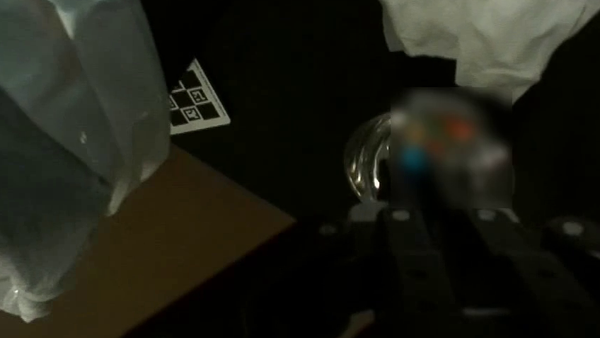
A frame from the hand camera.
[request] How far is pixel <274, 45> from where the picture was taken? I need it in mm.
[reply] 441 mm.
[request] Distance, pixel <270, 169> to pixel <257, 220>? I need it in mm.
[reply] 72 mm.
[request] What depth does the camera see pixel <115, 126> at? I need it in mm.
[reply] 200 mm.
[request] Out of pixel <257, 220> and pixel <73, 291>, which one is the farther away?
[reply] Pixel <257, 220>.
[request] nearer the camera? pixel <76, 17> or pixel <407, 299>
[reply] Pixel <407, 299>.
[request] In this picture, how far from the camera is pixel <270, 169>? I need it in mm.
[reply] 579 mm.
